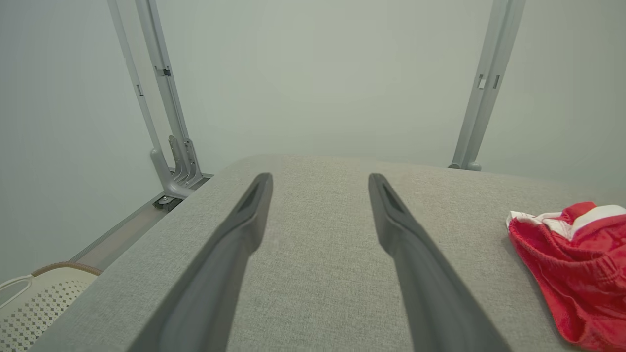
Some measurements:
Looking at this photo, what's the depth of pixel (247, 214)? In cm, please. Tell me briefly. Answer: In this image, the depth of pixel (247, 214) is roughly 8.2cm.
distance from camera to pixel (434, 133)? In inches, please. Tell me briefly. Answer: Pixel (434, 133) appears at a camera distance of 28.0in.
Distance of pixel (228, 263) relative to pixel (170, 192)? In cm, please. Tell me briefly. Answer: The actual distance between pixel (170, 192) and pixel (228, 263) is close to 96.6cm.
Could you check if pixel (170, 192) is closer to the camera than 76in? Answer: Yes
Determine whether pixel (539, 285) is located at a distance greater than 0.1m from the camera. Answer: Yes
